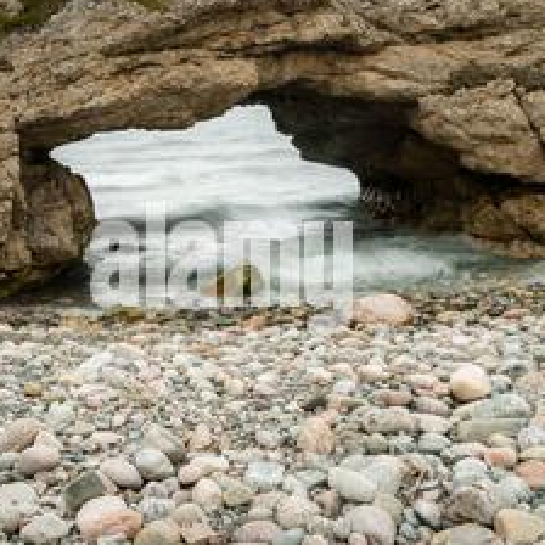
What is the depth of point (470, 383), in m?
6.54
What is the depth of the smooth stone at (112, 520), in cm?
452.7
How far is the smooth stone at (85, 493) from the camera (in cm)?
488.7
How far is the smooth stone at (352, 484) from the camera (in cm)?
483.6
